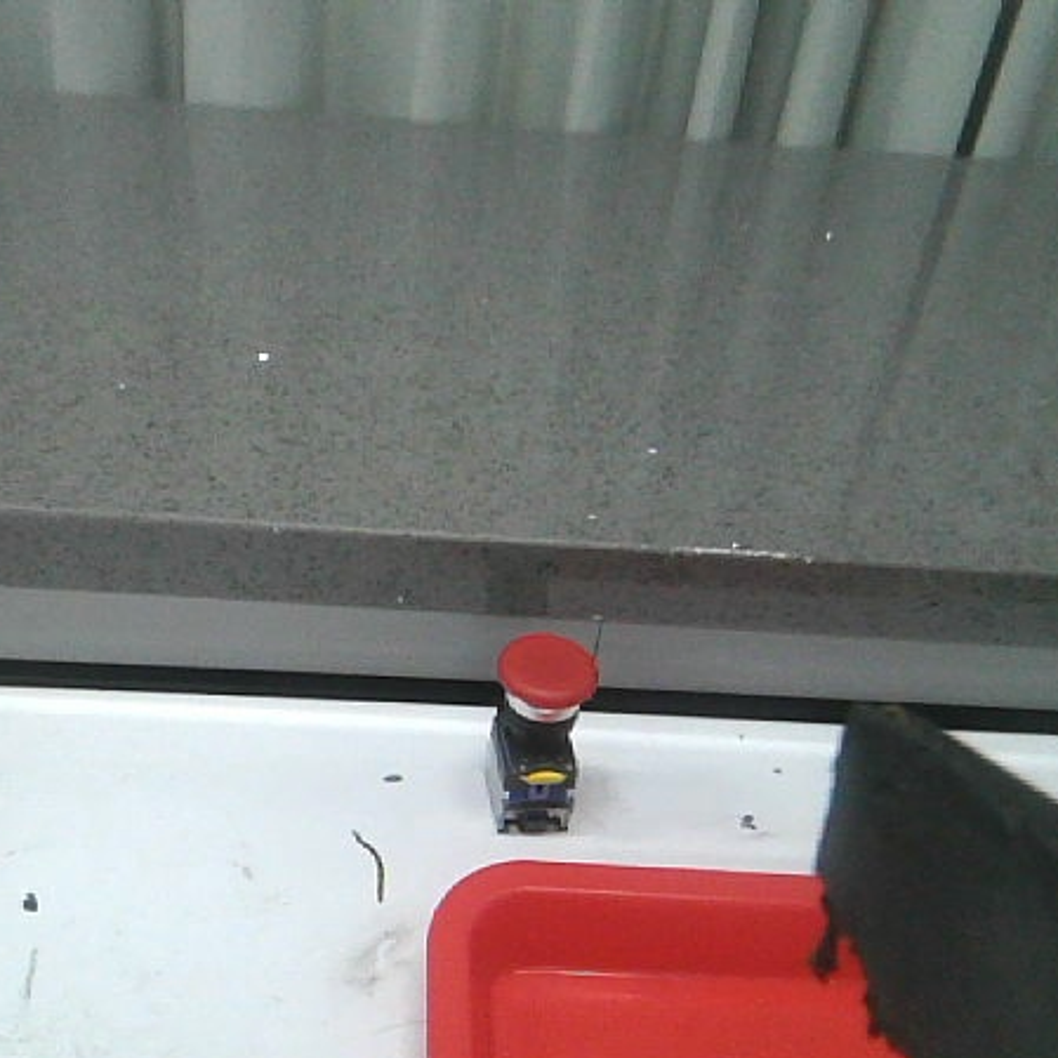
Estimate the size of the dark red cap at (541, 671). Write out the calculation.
True size: about 3.7 cm
Opposite edges: (498, 671), (597, 671)
Apparent size = 597 - 498 = 99 px
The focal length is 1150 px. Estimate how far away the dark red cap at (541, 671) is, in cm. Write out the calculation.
Distance from the camera = focal length * true size / apparent size = 1150 * 3.7 / 99 = 43.0 cm
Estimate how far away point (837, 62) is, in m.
1.016
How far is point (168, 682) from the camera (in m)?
0.525
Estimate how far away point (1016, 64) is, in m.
1.012
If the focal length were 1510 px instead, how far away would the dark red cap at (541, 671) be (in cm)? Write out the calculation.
Distance from the camera = focal length * true size / apparent size = 1510 * 3.7 / 99 = 56.4 cm
